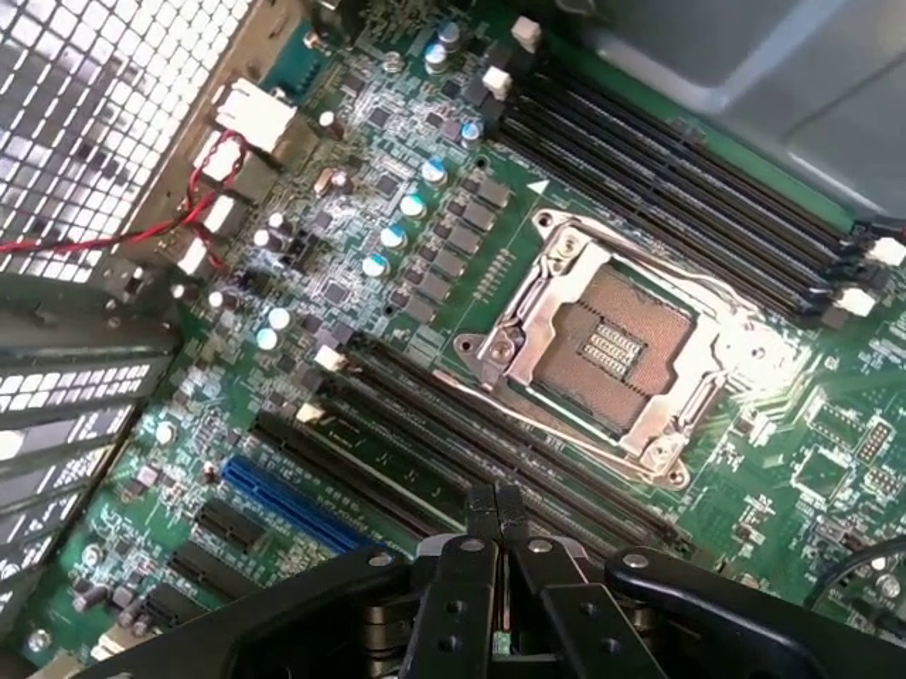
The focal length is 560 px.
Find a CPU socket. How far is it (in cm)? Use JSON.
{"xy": [624, 343], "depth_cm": 20.8}
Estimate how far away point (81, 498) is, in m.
0.22
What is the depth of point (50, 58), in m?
0.12
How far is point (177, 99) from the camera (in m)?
0.17
